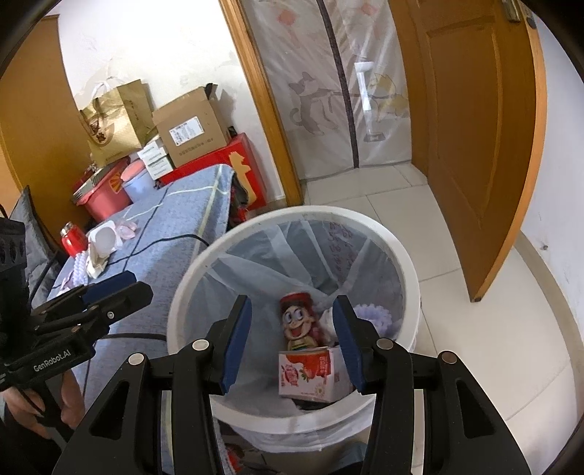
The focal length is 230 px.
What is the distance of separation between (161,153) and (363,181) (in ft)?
3.556

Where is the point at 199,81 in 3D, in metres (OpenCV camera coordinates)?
(-0.389, -0.708, 0.717)

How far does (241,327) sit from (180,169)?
90.6 centimetres

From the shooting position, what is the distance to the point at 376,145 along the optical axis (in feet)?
4.014

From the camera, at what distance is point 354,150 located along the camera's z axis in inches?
49.55

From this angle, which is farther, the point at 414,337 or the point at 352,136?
the point at 352,136

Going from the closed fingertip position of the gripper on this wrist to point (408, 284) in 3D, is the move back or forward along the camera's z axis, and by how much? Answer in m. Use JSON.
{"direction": "forward", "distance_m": 0.031}

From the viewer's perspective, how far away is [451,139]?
24.86 inches

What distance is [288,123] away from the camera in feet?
3.710

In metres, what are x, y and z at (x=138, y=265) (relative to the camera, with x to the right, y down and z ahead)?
(-0.237, 0.031, 0.292)

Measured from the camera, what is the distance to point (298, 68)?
2.975 feet

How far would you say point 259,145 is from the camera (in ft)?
3.121

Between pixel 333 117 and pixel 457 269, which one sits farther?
pixel 333 117

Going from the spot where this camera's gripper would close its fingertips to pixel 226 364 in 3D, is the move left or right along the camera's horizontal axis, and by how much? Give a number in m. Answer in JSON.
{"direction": "left", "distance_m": 0.024}

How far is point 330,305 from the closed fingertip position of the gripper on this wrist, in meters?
0.206

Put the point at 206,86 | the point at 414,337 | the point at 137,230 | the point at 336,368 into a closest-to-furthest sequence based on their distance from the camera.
the point at 414,337
the point at 336,368
the point at 137,230
the point at 206,86

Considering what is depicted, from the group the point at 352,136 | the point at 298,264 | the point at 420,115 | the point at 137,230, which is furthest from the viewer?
the point at 352,136

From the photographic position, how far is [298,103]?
1.051 m

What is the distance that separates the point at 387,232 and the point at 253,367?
21.5cm

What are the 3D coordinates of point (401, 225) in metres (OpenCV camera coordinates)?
(0.504, -0.093, 0.929)

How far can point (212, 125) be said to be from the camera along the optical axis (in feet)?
2.390

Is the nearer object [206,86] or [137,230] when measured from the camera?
[137,230]

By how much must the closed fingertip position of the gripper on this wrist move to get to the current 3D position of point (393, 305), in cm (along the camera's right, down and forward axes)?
(9.4, 1.8, 5.8)

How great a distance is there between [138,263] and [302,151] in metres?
1.179

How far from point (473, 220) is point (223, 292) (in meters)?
0.768

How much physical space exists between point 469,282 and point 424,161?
79.3cm

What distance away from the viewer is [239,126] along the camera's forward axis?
883mm
